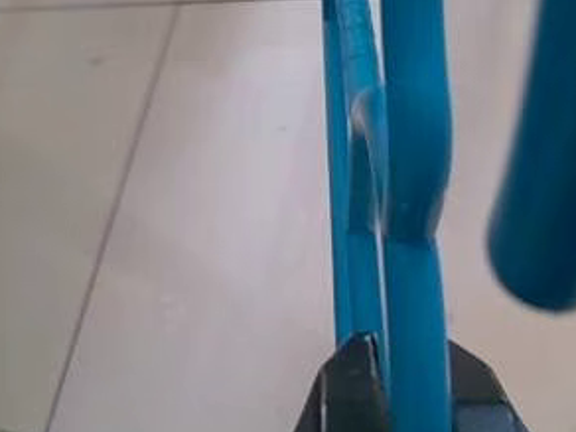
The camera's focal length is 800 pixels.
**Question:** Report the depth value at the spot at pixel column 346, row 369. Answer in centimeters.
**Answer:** 8.7 cm from the camera.

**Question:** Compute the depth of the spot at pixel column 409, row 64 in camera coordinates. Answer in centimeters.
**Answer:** Somewhere near 7.4 cm.

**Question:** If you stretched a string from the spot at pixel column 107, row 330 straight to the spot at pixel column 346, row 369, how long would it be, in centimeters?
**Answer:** Roughly 87.1 cm.

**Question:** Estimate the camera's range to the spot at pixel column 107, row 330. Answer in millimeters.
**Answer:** 925 mm from the camera.

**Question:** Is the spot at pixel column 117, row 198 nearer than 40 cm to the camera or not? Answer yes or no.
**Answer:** no

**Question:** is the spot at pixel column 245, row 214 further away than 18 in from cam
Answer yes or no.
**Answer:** yes

